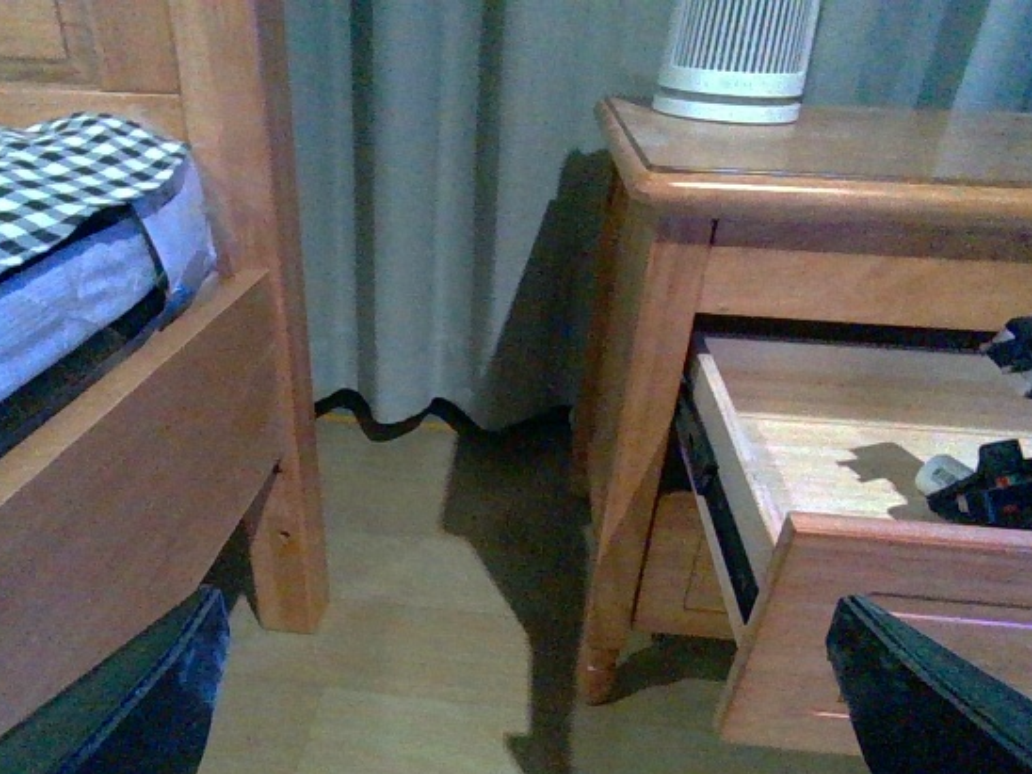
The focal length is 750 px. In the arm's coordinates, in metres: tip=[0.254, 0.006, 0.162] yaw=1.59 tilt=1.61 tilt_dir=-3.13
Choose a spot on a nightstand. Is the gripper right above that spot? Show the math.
Nightstand: at (656, 377)
Where the gripper would land: below the image
Offset right in the image ≈ 0.135 m
Offset up in the image ≈ 0.402 m
Image right, in the arm's axes = (cos(yaw), sin(yaw)) = (cos(1.59), sin(1.59)) = (-0.019, 1.000)
Image up, in the arm's axes = (-sin(yaw), cos(yaw)) = (-1.000, -0.019)
Move = offset right · image right + offset up · image up = 0.135 · (-0.019, 1.000) + 0.402 · (-1.000, -0.019) = (-0.405, 0.127) m
New position = tip + move = (0.254, 0.006) + (-0.405, 0.127) = (-0.151, 0.133) m
Length of the move = √((-0.405)² + 0.127²) = 0.424 m
Lined up (within 0.02 m)? 0.424 ≥ 0.02, so no
